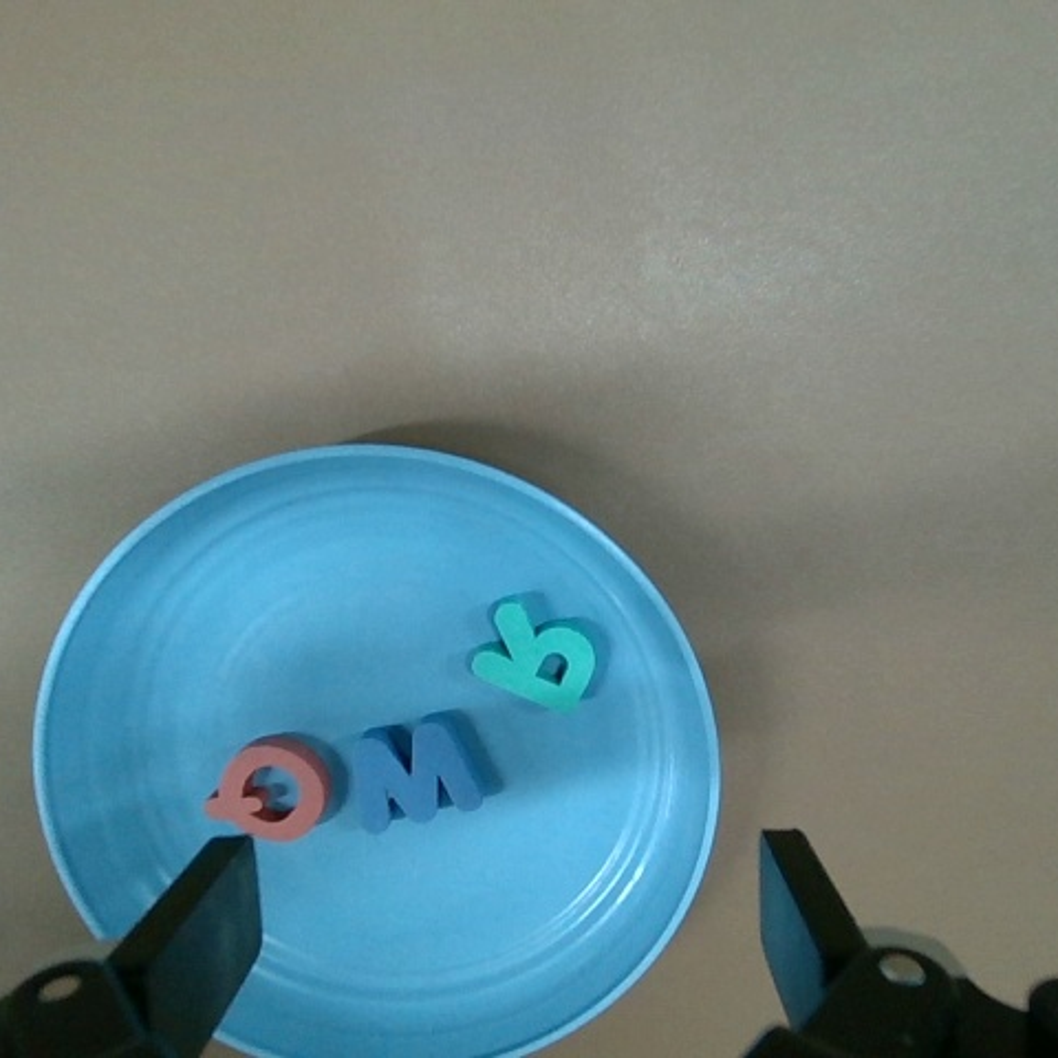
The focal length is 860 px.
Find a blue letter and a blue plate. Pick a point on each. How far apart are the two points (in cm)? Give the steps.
Blue letter: pixel (382, 781), depth: about 26.1 cm
Blue plate: pixel (314, 594), depth: about 25.9 cm
Offset across the image: about 6.1 cm
Depth offset = 26.1 - 25.9 = 0.2 cm
Total distance = sqrt(offset across the image^2 + depth offset^2) = sqrt(6.1^2 + 0.2^2) = 6.1 cm
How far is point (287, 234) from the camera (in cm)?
24.5
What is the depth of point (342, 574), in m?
0.258
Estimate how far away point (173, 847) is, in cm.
26.8
